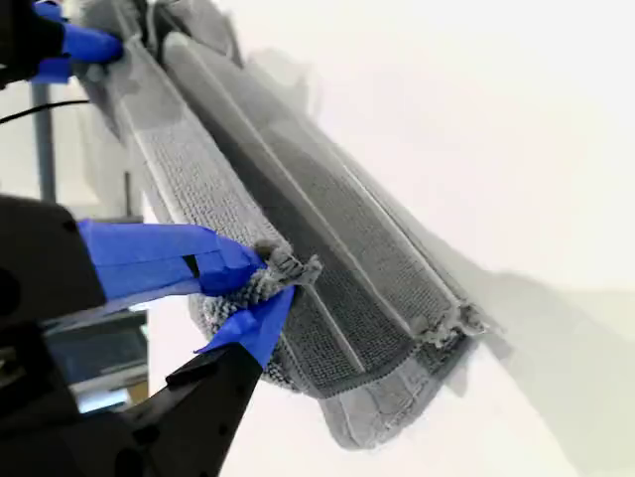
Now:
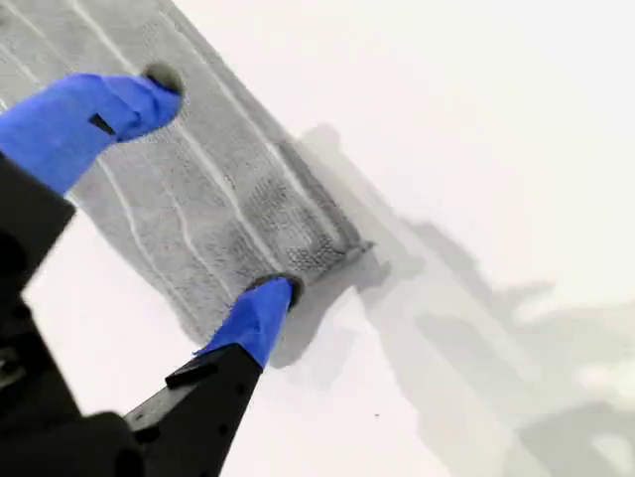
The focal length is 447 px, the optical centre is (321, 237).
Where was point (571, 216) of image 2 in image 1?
out of view
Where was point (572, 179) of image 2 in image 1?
out of view
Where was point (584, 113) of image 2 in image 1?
out of view
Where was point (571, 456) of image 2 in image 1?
out of view
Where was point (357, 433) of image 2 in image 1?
out of view
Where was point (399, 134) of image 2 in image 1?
[507, 259]
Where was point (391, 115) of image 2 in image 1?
[498, 241]
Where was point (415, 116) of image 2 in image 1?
[523, 243]
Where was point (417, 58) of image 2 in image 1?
[520, 190]
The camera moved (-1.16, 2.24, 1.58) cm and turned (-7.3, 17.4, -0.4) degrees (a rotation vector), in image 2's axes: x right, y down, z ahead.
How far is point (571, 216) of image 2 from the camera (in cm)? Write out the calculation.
In image 1: out of view, so can't triangulate
Depth by eye ≈ 13.6 cm
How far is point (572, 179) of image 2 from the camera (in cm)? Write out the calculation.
In image 1: out of view, so can't triangulate
Depth by eye ≈ 13.3 cm
